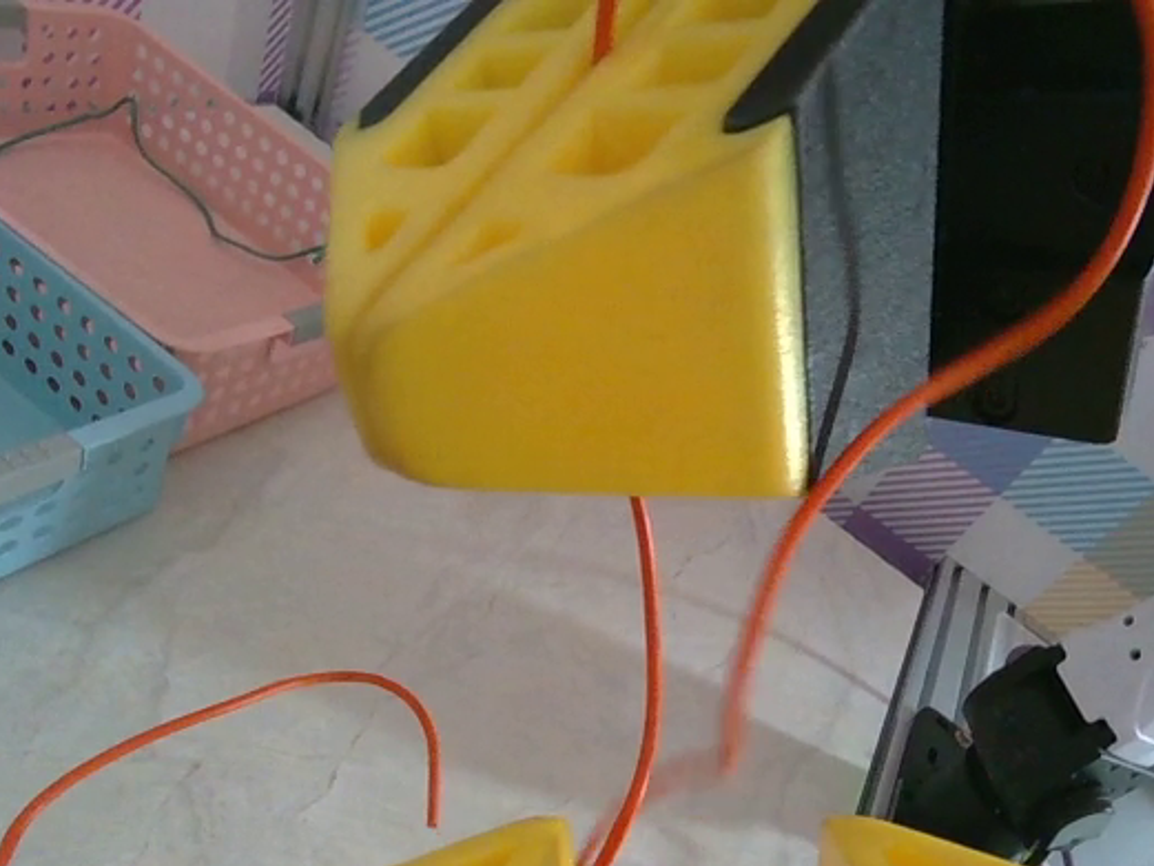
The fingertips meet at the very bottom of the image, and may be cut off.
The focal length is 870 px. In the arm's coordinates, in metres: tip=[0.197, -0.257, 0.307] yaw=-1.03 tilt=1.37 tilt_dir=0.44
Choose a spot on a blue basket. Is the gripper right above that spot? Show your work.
Blue basket: at (89, 466)
Going straight down, the gripper lands: below the picture
Gap right in the picture: about -0.165 m
Gap up in the picture: about 0.238 m
Picture right, in the arm's axes = (cos(yaw), sin(yaw)) = (cos(-1.03), sin(-1.03)) = (0.515, -0.857)
Picture up, in the arm's axes = (-sin(yaw), cos(yaw)) = (0.857, 0.515)
Move = gap right * picture right + gap up * picture up = -0.165 * (0.515, -0.857) + 0.238 * (0.857, 0.515) = (0.119, 0.264) m
New position = tip + move = (0.197, -0.257) + (0.119, 0.264) = (0.316, 0.007) m
Distance to move = sqrt(0.119^2 + 0.264^2) = 0.290 m
Lined up (within 0.02 m)? 0.290 >= 0.02, so no
